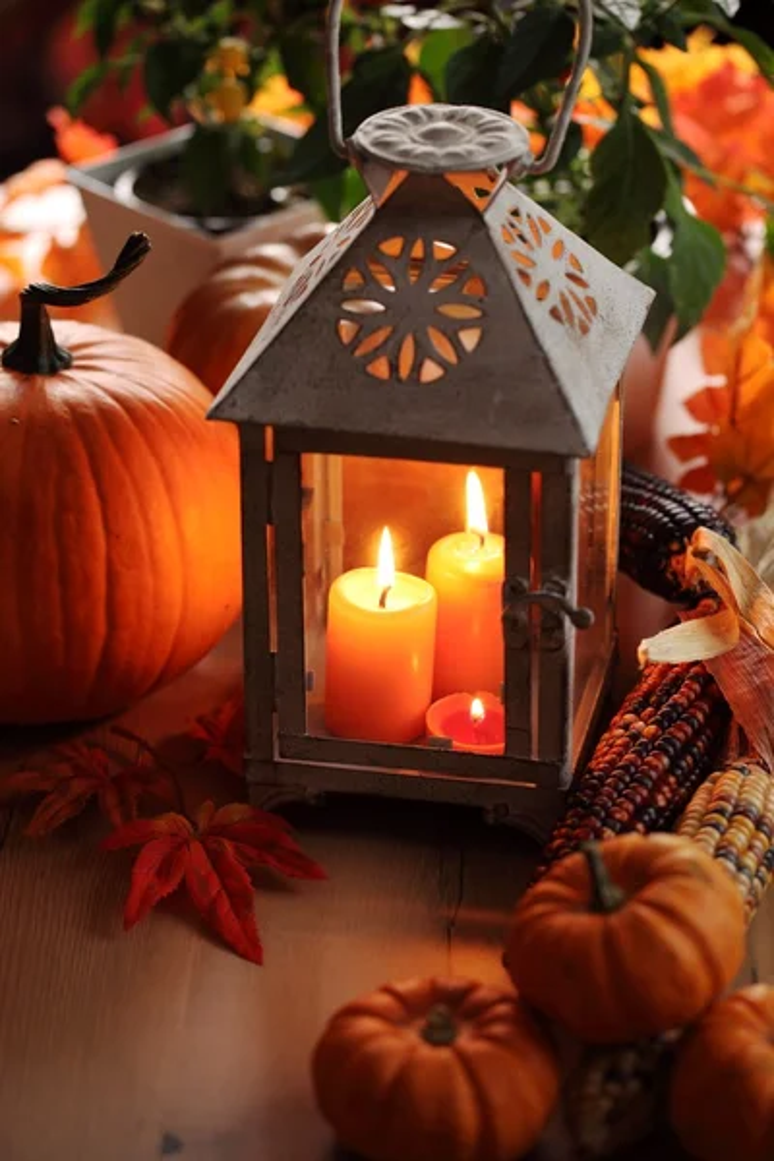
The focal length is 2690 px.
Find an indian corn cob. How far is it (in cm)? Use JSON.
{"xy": [645, 759], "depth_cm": 106.8}
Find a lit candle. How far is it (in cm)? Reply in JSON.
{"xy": [469, 602], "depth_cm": 108.5}
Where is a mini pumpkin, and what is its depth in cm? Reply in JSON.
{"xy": [627, 937], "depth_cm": 94.5}
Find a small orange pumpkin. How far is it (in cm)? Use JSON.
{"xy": [436, 1074], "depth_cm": 92.4}
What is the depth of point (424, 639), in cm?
108.7
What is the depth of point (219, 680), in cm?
124.5
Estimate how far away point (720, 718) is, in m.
1.110
